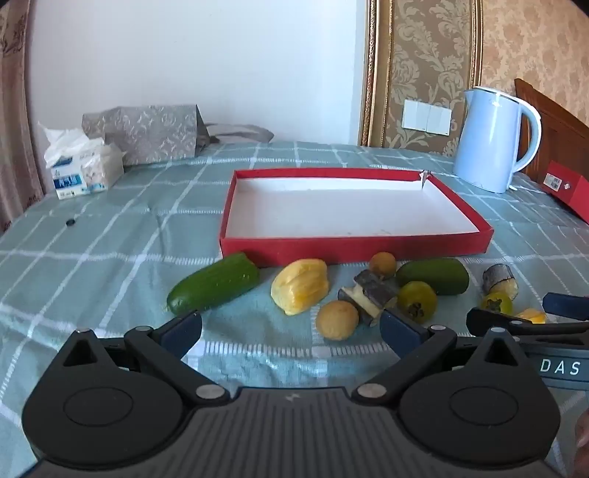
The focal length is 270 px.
> Could you estimate how far the point at (452, 92) is from the camera?
about 66.3cm
> For my depth test, please say which of the point at (456, 216) and the point at (245, 94) is the farther object.
the point at (245, 94)
> How far off is the point at (71, 123) from whoever took this picture?
about 70.4cm
> depth of the point at (340, 131) relative to the point at (170, 111), how much more
about 33.7cm
